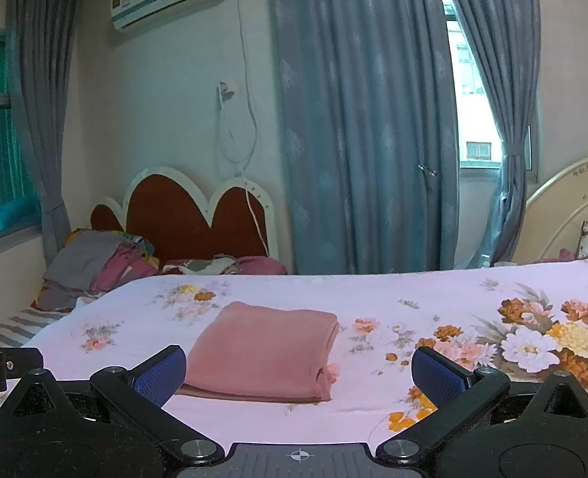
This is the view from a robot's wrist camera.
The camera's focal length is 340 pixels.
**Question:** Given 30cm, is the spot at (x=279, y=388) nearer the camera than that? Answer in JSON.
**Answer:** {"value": false}

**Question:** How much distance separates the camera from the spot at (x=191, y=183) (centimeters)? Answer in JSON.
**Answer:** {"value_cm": 198.6}

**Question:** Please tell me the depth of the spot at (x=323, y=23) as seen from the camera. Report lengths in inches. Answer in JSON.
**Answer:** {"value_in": 60.0}

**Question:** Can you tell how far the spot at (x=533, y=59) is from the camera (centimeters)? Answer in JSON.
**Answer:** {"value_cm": 127.6}

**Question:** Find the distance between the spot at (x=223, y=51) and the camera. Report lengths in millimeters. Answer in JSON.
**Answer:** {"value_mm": 1790}

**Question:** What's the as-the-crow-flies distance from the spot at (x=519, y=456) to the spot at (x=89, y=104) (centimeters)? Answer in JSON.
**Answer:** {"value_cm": 282.2}

